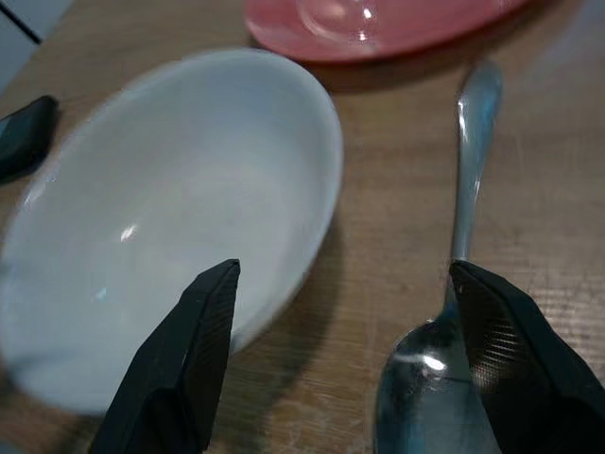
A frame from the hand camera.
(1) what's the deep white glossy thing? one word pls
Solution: Bowl
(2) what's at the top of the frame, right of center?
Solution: a pink-red dish
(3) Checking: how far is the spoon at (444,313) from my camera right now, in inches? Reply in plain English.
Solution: It's about 5.2 in away.
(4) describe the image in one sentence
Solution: A gripper's two black fingers reach over a wooden table holding a white bowl, a metal spoon and a reddish dish.
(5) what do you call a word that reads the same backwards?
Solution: a palindrome
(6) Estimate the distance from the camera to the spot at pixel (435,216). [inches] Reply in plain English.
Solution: Depth: 6.0 in.
